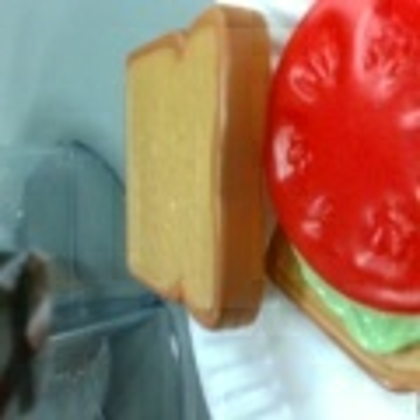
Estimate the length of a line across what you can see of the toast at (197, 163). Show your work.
Physical size ≈ 7.6 cm
Opposite edges: (197, 19), (197, 316)
Size in pixels = 316 - 19 = 297 px
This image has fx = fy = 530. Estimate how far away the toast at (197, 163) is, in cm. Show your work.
Depth = focal length × physical size / size in pixels = 530 × 7.6 / 297 = 13.6 cm
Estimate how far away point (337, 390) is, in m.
0.149
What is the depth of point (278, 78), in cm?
12.3
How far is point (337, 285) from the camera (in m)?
0.117
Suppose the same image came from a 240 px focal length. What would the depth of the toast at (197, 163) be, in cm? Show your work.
Depth = focal length × physical size / size in pixels = 240 × 7.6 / 297 = 6.1 cm
